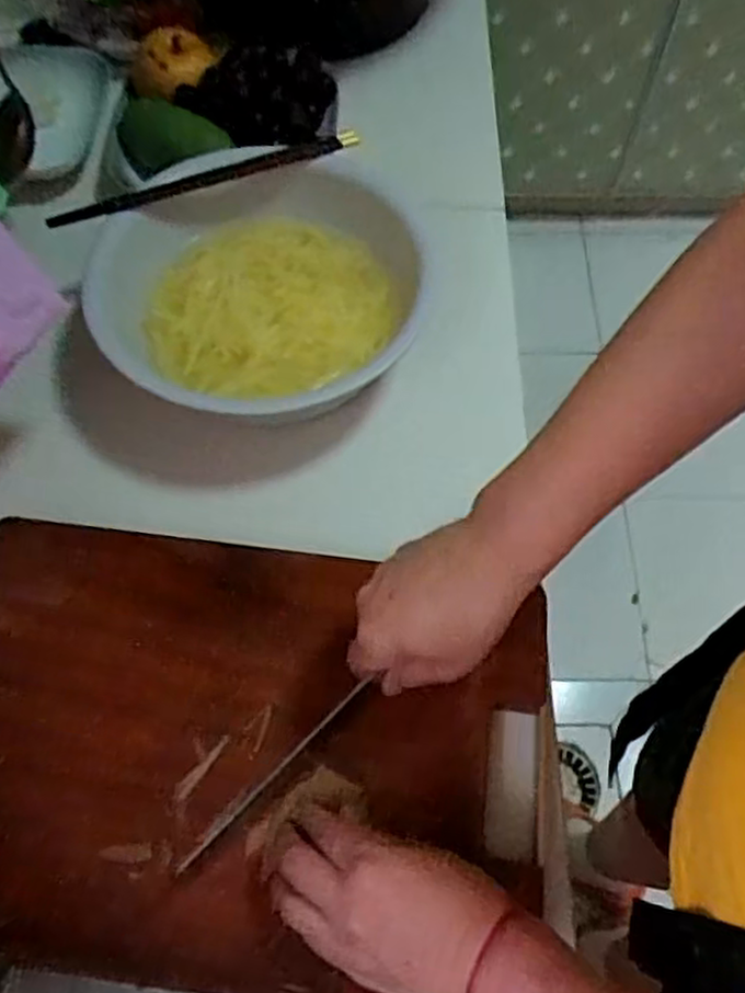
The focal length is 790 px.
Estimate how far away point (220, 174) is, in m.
0.609
